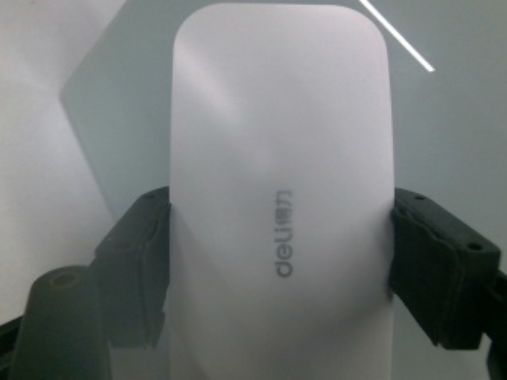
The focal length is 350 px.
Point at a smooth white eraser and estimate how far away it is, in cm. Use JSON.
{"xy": [282, 186], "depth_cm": 8.7}
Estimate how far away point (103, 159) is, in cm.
18.5
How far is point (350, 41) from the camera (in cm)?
9.2
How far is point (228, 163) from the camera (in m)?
0.088
